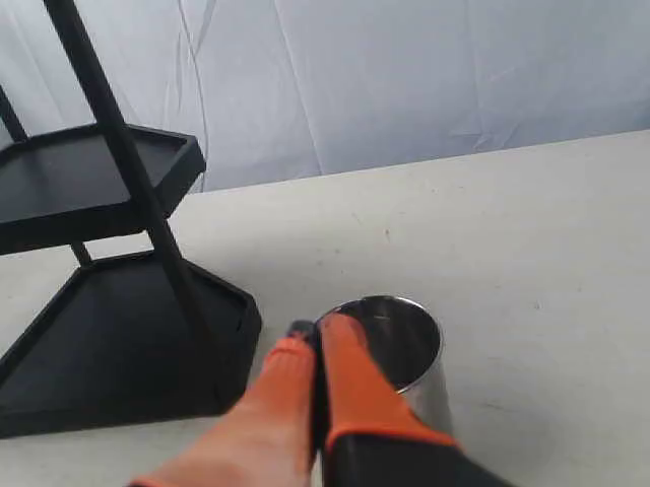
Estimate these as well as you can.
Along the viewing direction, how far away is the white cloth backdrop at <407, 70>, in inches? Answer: 26.3 inches
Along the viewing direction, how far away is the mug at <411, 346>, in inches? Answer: 12.3 inches
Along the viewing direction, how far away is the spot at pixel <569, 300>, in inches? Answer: 15.7 inches
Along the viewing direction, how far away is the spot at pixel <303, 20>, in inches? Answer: 26.0 inches
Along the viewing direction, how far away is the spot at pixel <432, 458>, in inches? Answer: 2.5 inches
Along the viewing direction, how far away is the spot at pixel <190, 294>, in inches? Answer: 12.9 inches
